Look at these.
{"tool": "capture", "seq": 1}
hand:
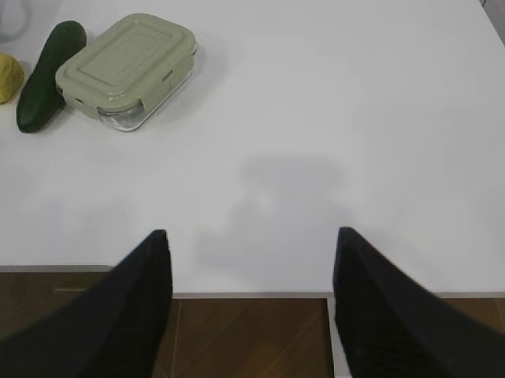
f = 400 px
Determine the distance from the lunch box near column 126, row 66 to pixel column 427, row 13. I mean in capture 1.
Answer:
0.405 m.
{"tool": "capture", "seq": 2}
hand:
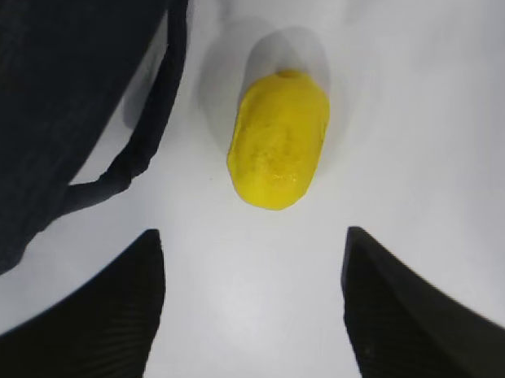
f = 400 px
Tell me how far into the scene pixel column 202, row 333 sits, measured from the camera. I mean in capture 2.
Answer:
0.279 m.
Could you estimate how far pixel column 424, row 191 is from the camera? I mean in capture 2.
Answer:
0.244 m.
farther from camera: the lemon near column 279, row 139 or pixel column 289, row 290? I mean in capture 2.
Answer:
Pixel column 289, row 290.
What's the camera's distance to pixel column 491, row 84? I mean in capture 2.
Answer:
0.226 m.
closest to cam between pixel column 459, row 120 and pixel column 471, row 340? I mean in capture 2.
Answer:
Pixel column 471, row 340.
